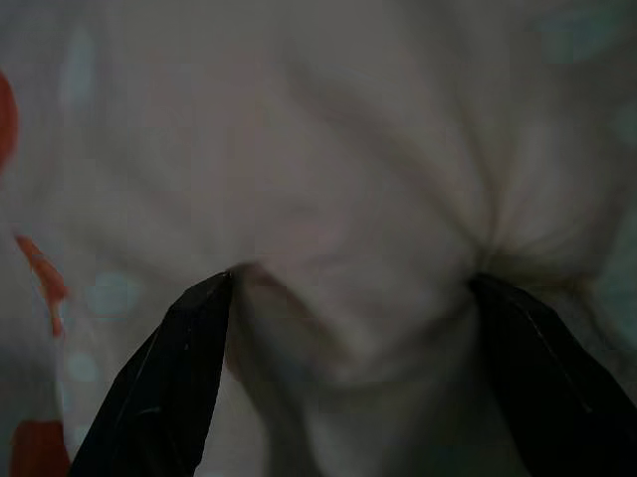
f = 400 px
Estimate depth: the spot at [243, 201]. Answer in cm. 9.7cm
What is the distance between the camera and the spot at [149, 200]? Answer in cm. 10.3cm
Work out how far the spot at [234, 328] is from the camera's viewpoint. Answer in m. 0.107m
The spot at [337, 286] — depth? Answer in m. 0.093m
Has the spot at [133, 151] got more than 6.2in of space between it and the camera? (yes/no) no
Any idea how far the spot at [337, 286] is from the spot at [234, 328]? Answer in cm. 3.2cm
